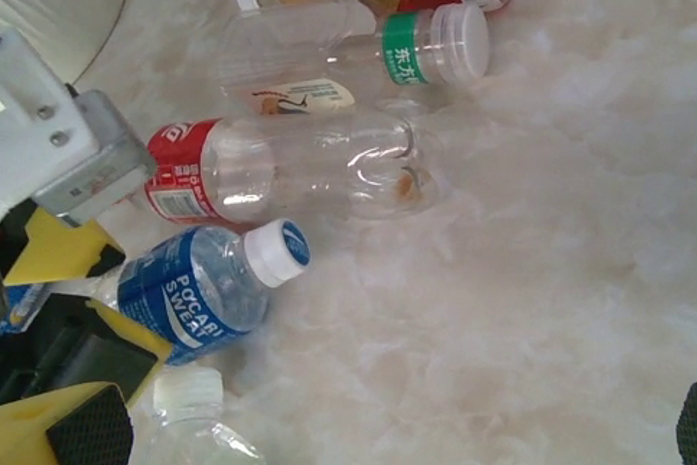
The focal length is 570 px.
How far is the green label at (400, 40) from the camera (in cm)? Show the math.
True size ≈ 3.6 cm
Edges: (397, 15), (407, 84)
Size in the image = sqrt((407 - 397)^2 + (84 - 15)^2) = 70 px
Distance from the camera = focal length * true size / size in the image = 570 * 3.6 / 70 = 29.3 cm
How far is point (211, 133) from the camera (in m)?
0.308
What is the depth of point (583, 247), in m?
0.260
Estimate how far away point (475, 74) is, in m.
0.299
